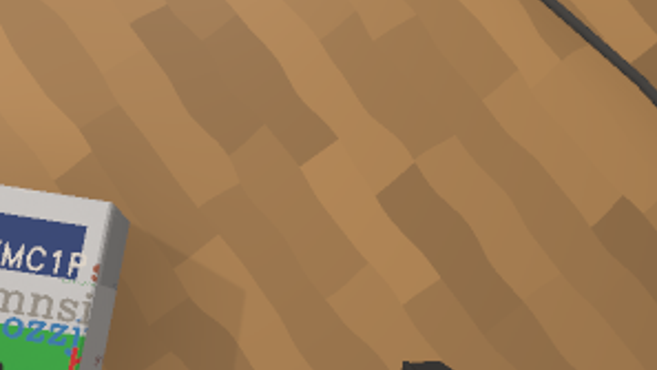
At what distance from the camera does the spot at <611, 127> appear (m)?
0.248 m
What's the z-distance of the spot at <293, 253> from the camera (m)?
0.221 m
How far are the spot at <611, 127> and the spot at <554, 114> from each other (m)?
0.021 m
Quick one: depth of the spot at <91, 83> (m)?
0.222 m
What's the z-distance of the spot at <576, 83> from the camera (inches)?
9.8 in
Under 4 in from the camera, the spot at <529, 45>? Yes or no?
no
